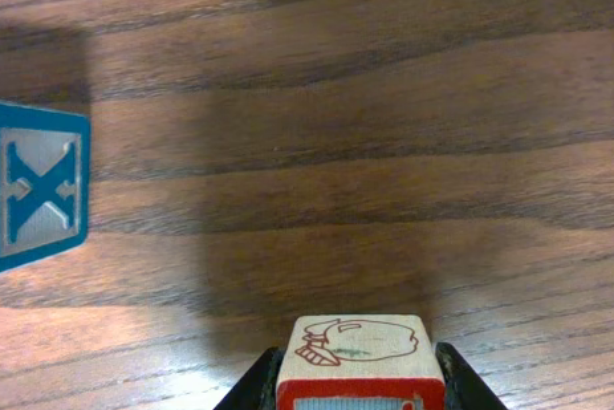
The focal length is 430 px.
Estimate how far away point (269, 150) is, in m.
0.098
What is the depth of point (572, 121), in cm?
9.8
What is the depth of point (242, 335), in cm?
10.5
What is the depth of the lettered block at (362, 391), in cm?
7.5
